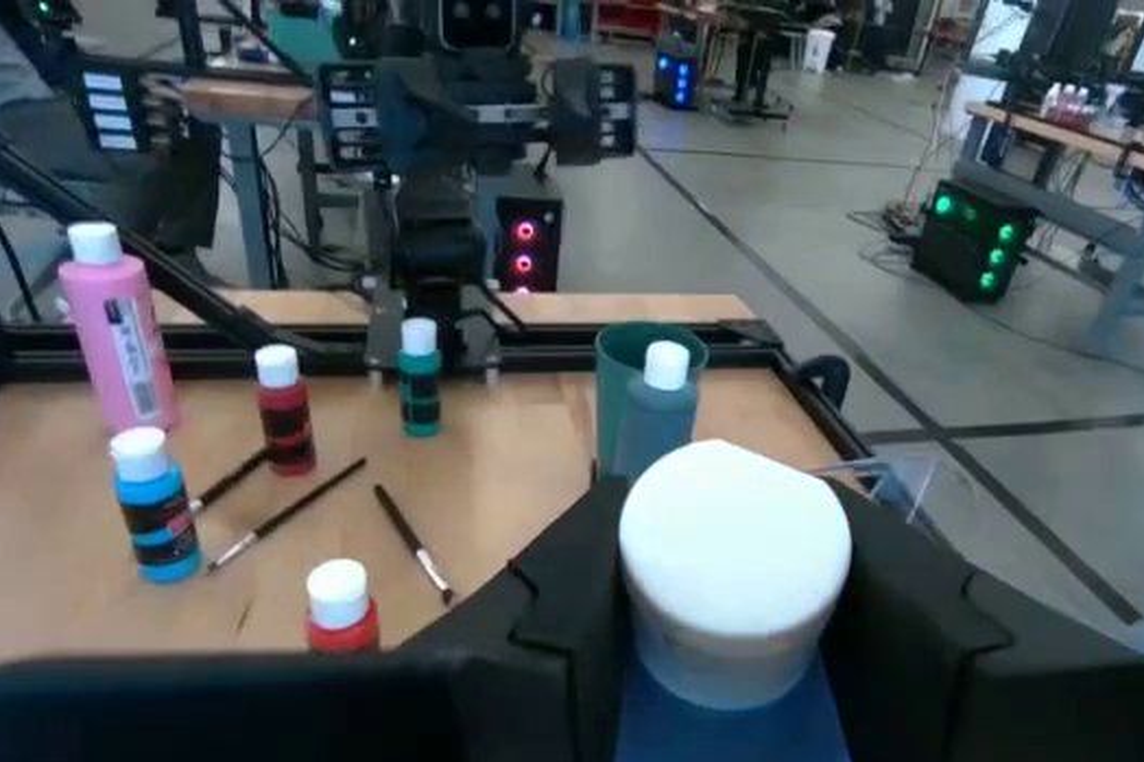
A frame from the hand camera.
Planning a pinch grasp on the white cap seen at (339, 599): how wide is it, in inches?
1.0 inches
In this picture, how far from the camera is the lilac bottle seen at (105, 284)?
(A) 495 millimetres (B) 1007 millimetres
(A)
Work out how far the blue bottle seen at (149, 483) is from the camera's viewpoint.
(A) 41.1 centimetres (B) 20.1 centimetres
(A)
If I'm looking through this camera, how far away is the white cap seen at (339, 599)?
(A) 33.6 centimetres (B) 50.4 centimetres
(A)
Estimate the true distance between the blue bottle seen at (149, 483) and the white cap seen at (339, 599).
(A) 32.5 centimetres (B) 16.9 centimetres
(B)
